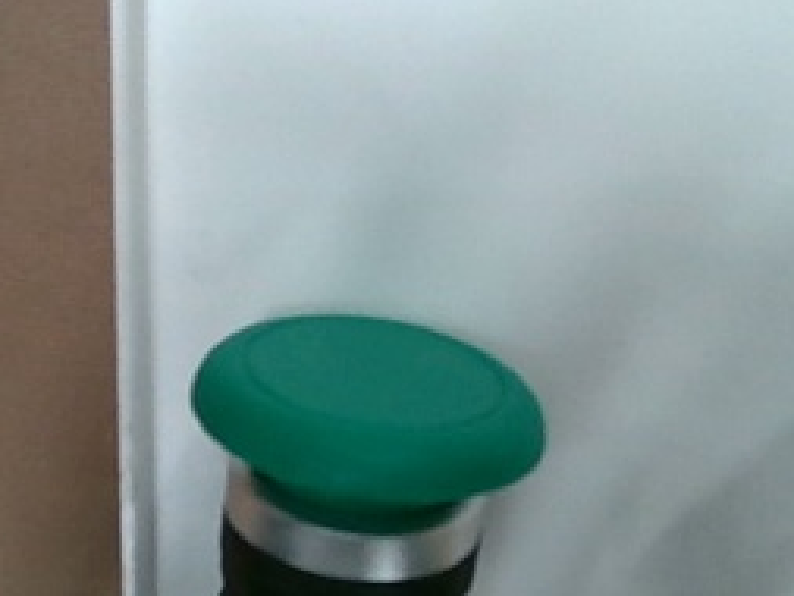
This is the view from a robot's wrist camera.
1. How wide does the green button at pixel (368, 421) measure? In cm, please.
5.0
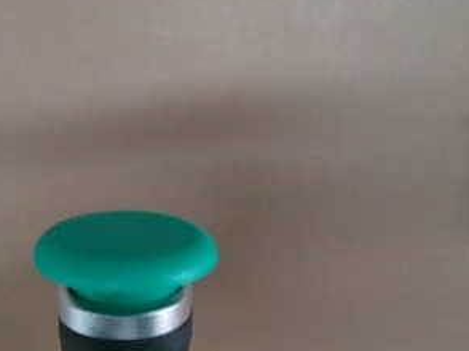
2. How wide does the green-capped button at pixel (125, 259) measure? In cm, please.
3.7
